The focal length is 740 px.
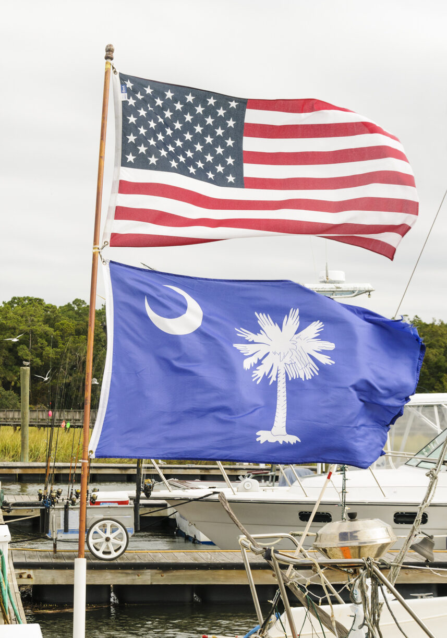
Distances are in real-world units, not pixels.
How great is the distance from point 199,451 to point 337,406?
1.54m

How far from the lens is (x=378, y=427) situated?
7.82m

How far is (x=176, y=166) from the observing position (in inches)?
290

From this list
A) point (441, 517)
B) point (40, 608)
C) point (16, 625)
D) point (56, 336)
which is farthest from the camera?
point (56, 336)

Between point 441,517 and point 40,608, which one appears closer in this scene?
point 40,608

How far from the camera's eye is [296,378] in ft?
25.1

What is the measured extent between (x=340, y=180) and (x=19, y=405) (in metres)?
58.7

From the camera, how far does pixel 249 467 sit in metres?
29.9

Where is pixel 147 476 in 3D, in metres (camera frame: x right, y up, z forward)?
(-2.84, -5.86, 27.61)

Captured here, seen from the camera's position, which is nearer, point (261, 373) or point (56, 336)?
point (261, 373)

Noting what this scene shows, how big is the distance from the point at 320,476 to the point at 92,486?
1260cm

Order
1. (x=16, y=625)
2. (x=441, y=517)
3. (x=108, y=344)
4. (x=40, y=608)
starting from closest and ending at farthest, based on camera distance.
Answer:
(x=16, y=625)
(x=108, y=344)
(x=40, y=608)
(x=441, y=517)

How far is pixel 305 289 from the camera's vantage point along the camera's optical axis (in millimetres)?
7938

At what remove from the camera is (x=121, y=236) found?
696cm

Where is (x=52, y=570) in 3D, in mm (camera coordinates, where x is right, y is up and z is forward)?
(-2753, -4053, 11898)

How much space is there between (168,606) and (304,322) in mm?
7097

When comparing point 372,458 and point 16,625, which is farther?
point 372,458

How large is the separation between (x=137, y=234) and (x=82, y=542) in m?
2.83

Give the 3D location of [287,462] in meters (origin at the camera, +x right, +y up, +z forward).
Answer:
(0.64, -1.43, 7.37)

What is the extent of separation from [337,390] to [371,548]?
109 inches

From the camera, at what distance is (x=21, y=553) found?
12555 mm

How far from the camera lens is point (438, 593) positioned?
13586 millimetres

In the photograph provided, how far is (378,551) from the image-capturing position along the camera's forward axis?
513 centimetres
